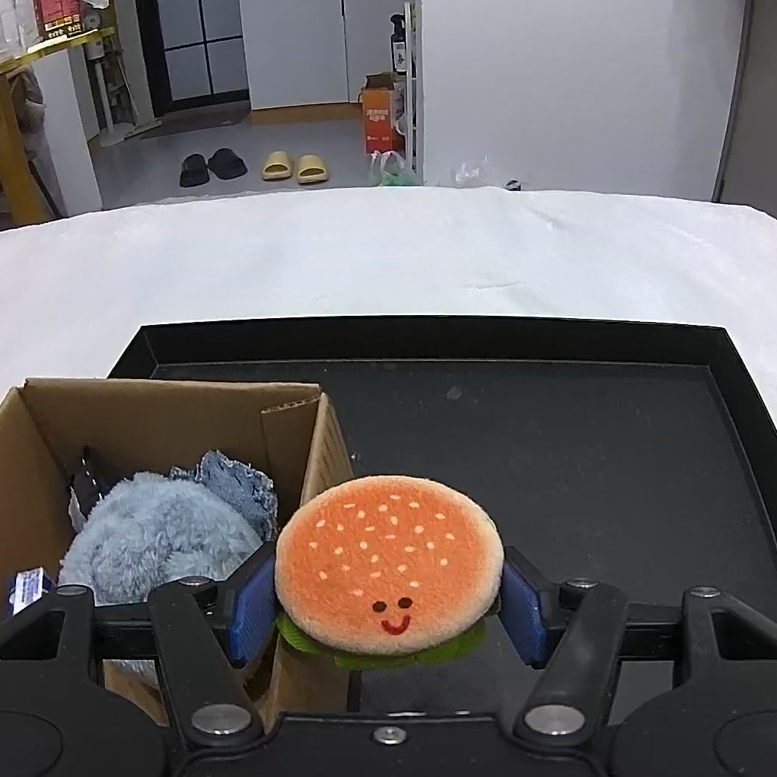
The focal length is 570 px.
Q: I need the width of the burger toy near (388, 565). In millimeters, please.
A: 47
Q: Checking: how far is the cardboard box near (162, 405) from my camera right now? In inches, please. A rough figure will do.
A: 9
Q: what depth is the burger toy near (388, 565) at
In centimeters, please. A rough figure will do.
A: 11
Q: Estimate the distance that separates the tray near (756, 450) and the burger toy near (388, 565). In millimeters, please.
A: 280
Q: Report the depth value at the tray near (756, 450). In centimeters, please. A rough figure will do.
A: 29
